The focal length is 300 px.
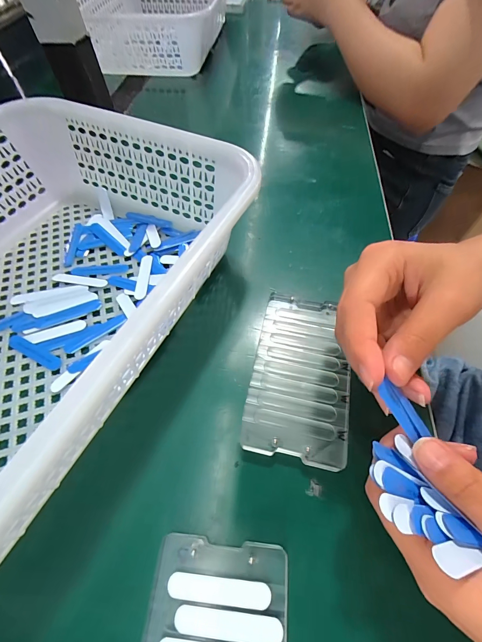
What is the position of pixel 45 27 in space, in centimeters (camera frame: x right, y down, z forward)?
(-20.9, -31.5, 32.0)

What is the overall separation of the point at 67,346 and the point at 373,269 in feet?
0.728

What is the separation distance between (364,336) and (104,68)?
26.65 inches

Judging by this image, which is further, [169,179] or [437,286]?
[169,179]

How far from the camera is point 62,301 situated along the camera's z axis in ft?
0.831

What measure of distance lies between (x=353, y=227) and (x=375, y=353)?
206mm

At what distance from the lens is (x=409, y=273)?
16.1cm

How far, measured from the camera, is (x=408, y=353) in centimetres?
14.3

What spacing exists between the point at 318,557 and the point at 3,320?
0.926 feet

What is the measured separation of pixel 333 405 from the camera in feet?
0.647

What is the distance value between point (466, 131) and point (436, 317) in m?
0.594

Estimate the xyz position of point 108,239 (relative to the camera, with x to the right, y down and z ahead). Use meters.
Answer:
(-0.128, -0.079, 0.290)

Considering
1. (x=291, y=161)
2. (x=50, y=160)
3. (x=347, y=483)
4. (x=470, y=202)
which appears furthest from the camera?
(x=470, y=202)

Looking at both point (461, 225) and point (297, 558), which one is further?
point (461, 225)

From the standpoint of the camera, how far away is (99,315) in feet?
0.814

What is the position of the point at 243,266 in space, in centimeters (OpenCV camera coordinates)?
(0.2, -5.2, 28.7)

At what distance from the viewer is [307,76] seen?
1.699 ft

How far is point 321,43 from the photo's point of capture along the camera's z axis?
0.604 meters

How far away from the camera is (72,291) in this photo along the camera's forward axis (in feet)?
0.846

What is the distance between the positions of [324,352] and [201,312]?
10.5 centimetres

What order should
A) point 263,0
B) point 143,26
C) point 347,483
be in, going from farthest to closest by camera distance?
point 263,0 → point 143,26 → point 347,483

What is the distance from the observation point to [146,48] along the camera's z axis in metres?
0.476

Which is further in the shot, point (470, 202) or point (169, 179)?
point (470, 202)
